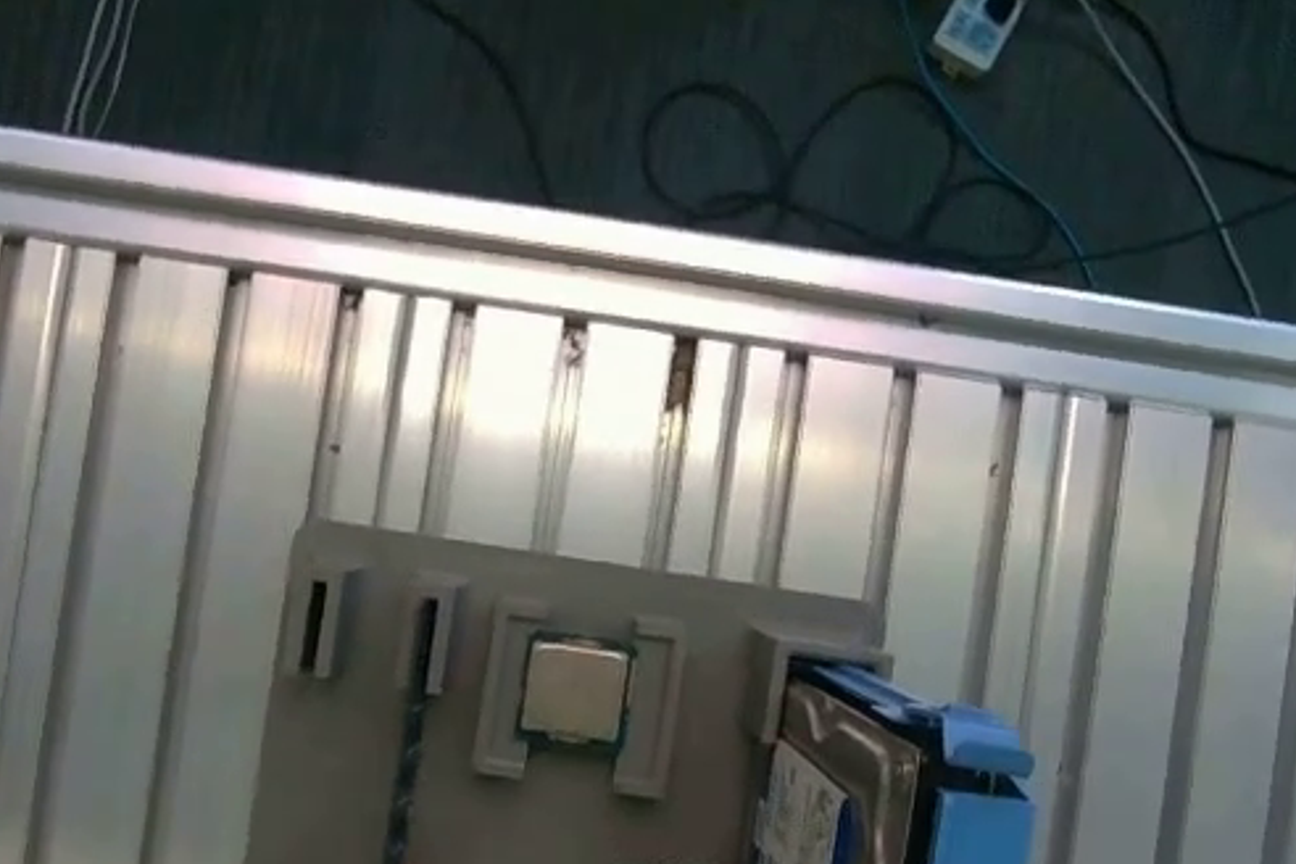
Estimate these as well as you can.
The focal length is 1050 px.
If the disk stays put, which way does the small square chip go to reach it, right or left?
=> right
Answer up or down. In the frame, which way is the disk from the small square chip?
=> down
Is the small square chip too wide for fingers limited to a 20mm opening?
=> Yes.
